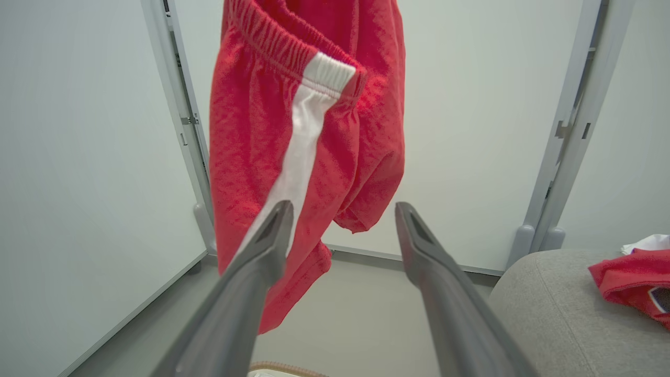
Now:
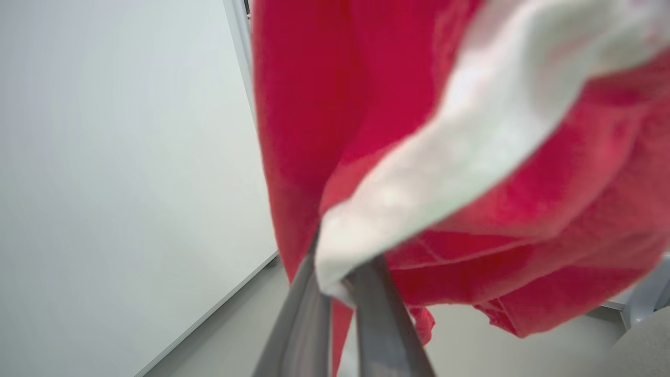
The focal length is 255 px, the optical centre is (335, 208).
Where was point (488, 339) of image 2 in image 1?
[387, 304]
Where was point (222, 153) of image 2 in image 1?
[123, 134]
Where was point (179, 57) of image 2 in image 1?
[75, 28]
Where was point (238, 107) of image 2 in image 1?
[144, 87]
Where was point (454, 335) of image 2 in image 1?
[361, 304]
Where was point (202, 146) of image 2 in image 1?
[99, 125]
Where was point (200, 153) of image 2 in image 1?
[97, 132]
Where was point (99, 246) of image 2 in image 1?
out of view
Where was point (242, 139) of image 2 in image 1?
[147, 121]
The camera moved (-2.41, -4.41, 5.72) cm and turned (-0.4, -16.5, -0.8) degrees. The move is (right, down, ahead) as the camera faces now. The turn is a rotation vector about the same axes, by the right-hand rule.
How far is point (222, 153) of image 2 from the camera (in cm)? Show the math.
Match in image 1: (123, 134)
Lens distortion: too large to triangulate
Depth ≈ 64.3 cm
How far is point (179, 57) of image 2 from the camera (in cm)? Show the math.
Match in image 1: (75, 28)
Lens distortion: too large to triangulate
Depth ≈ 53.1 cm
